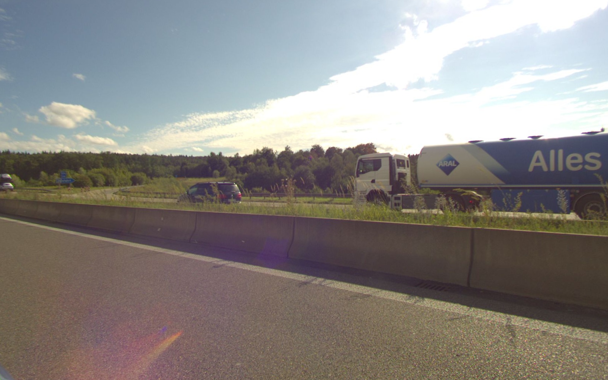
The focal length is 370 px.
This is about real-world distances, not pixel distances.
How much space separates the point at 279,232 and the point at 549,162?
38.7ft

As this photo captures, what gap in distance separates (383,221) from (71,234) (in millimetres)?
10249

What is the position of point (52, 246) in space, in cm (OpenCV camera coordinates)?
(-656, 145, 937)

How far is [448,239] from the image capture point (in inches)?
234

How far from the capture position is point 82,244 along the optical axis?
9.69 metres

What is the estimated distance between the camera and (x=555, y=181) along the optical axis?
1452cm

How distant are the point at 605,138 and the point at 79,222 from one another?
66.1ft

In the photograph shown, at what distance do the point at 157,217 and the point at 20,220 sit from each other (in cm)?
1138

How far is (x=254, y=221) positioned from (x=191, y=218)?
2.48m

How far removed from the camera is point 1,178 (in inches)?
2760

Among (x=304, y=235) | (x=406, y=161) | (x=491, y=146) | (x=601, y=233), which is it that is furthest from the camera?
(x=406, y=161)

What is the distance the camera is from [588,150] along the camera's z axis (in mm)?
13829

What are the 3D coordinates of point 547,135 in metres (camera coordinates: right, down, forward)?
(9.67, -2.12, 15.33)

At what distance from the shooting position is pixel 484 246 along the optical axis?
5635mm

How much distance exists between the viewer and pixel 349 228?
702cm

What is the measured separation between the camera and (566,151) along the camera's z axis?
561 inches

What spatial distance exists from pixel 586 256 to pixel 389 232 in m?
2.65

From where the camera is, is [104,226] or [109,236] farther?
[104,226]

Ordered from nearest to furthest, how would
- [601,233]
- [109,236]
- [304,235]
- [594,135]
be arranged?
1. [601,233]
2. [304,235]
3. [109,236]
4. [594,135]

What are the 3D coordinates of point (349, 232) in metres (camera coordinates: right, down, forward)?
(0.84, 0.77, 7.02)

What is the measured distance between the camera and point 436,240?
603cm

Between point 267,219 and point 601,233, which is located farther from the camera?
point 267,219
